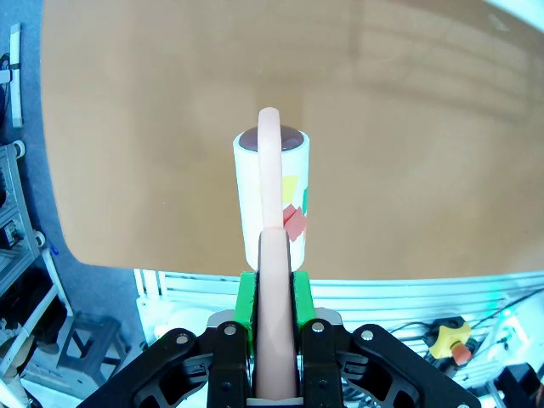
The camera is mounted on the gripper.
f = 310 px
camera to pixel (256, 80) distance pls 30.8 cm
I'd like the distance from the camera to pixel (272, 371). 10.4 cm
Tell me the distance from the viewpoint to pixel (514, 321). 56.2 cm
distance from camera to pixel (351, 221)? 37.7 cm
